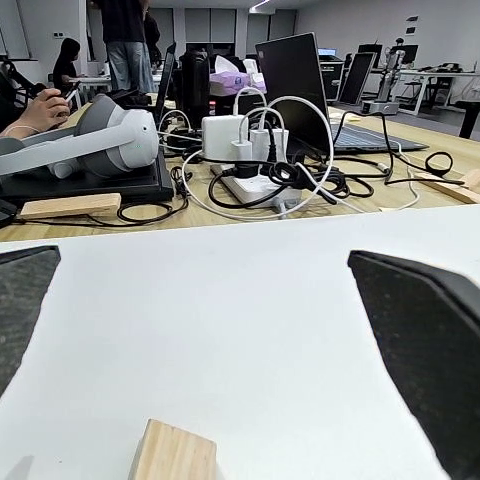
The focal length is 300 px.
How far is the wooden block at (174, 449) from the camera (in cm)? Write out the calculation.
Real size ~ 3.5 cm
Edge pixels: (138, 449), (215, 449)
Size in the image = 215 - 138 = 77 px
Distance from the camera = focal length * real size / size in the image = 300 * 3.5 / 77 = 13.6 cm
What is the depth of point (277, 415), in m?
0.172
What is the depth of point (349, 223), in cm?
37.9
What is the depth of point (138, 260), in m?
0.310
